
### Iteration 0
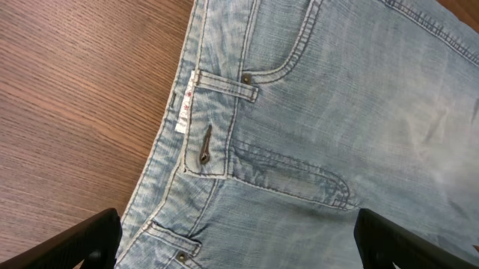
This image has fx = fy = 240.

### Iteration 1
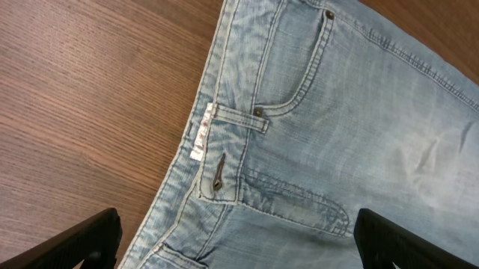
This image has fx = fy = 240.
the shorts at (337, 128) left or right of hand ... right
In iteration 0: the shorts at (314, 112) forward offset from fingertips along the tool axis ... 14 cm
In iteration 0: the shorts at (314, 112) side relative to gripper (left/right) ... right
